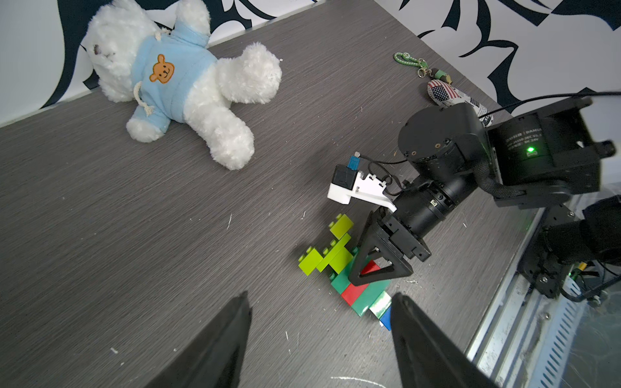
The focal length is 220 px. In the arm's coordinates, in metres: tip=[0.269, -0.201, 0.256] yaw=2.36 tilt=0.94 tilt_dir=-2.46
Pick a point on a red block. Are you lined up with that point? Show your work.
Red block: pixel (352, 291)
Spot straight below the gripper: (290, 303)
Offset right in the image ≈ 0.084 m
Offset up in the image ≈ 0.015 m
Image right, in the arm's axes = (cos(yaw), sin(yaw)) = (cos(2.36), sin(2.36)) = (-0.710, 0.704)
Image up, in the arm's axes = (-sin(yaw), cos(yaw)) = (-0.704, -0.710)
Move = offset right × image right + offset up × image up = 0.084 × (-0.710, 0.704) + 0.015 × (-0.704, -0.710) = (-0.070, 0.048) m
Target = tip + move = (0.269, -0.201) + (-0.070, 0.048) = (0.199, -0.153) m
Distance to move = √((-0.070)² + 0.048²) = 0.085 m
Lined up (within 0.02 m)? 0.085 ≥ 0.02, so no
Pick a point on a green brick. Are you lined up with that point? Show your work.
Green brick: pixel (372, 288)
Spot straight below the gripper: (290, 303)
Offset right in the image ≈ 0.112 m
Offset up in the image ≈ 0.018 m
Image right, in the arm's axes = (cos(yaw), sin(yaw)) = (cos(2.36), sin(2.36)) = (-0.710, 0.704)
Image up, in the arm's axes = (-sin(yaw), cos(yaw)) = (-0.704, -0.710)
Move = offset right × image right + offset up × image up = 0.112 × (-0.710, 0.704) + 0.018 × (-0.704, -0.710) = (-0.092, 0.066) m
Target = tip + move = (0.269, -0.201) + (-0.092, 0.066) = (0.177, -0.135) m
Distance to move = √((-0.092)² + 0.066²) = 0.113 m
Lined up (within 0.02 m)? 0.113 ≥ 0.02, so no
